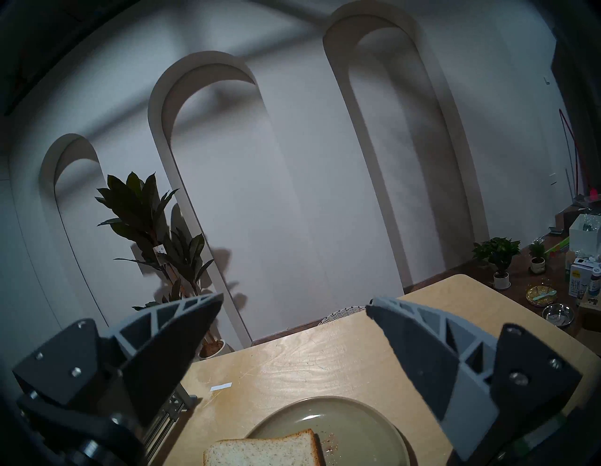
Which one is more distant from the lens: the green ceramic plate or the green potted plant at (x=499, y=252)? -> The green potted plant
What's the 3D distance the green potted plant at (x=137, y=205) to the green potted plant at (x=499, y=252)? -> 232.2 cm
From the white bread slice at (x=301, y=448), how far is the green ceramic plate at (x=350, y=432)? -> 5.9 cm
